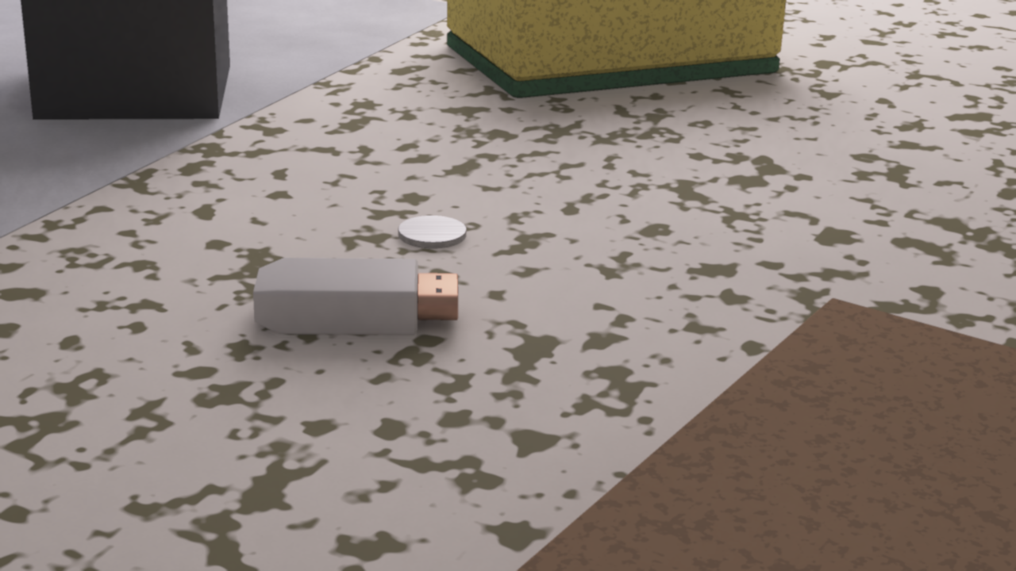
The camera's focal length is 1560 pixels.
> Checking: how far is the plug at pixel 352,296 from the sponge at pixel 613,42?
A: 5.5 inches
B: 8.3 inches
B: 8.3 inches
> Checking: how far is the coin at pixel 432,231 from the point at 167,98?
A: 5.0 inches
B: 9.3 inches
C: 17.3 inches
A: 5.0 inches
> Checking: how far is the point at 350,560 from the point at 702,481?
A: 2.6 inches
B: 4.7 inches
A: 2.6 inches
